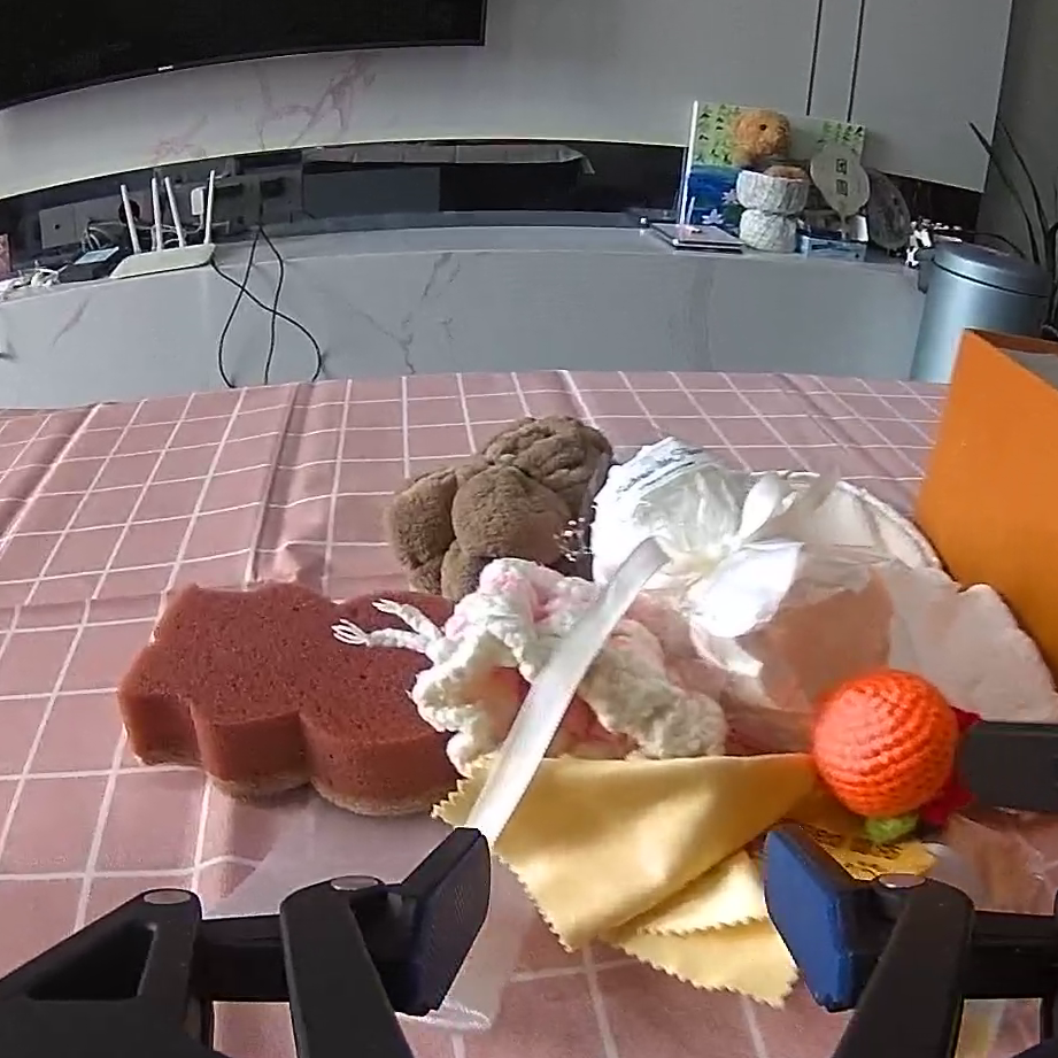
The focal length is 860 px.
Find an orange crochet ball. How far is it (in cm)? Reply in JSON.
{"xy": [888, 740], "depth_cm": 21.9}
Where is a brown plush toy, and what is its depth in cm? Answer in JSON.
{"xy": [507, 502], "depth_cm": 30.8}
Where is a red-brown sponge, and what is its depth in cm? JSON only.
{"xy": [265, 692], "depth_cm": 24.6}
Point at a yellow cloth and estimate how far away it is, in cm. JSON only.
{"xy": [656, 852], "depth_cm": 21.1}
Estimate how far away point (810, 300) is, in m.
1.57
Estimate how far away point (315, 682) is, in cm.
25.2
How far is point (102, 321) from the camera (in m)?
1.27
